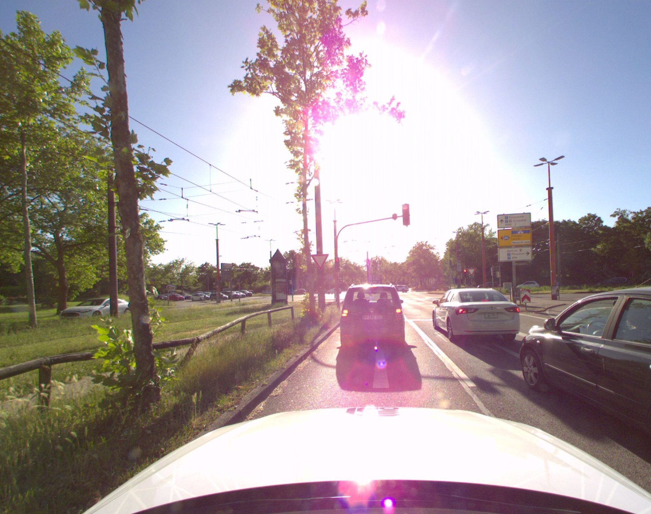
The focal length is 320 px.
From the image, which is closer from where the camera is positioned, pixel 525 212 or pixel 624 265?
pixel 525 212

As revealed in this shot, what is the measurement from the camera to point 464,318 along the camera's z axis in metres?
7.75

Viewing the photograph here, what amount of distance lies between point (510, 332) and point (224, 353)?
6575 mm

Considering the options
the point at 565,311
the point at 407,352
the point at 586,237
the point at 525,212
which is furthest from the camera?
the point at 586,237

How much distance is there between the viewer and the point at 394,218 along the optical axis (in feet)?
56.0

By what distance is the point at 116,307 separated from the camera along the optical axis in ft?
62.9

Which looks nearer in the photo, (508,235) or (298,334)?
(298,334)

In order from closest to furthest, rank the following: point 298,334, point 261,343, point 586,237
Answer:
point 261,343 → point 298,334 → point 586,237

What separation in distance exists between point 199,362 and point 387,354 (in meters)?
3.96

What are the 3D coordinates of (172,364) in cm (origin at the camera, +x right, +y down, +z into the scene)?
(-181, 128, 404)

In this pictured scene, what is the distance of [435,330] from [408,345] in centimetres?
321

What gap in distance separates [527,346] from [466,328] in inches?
124

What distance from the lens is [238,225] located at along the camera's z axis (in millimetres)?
25169

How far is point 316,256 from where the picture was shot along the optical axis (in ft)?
48.9

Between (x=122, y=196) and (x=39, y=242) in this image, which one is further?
(x=39, y=242)

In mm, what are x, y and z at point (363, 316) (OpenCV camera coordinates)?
(999, 1489, 8014)

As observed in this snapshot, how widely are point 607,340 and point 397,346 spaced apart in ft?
17.7

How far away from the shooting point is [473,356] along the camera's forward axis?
647 centimetres

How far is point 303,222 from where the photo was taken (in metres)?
12.7

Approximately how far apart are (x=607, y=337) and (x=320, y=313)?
10.6 meters

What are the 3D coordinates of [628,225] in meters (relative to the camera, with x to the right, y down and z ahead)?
(57.42, -6.13, 54.41)

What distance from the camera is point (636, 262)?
50.0 meters

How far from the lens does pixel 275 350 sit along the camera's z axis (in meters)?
7.03
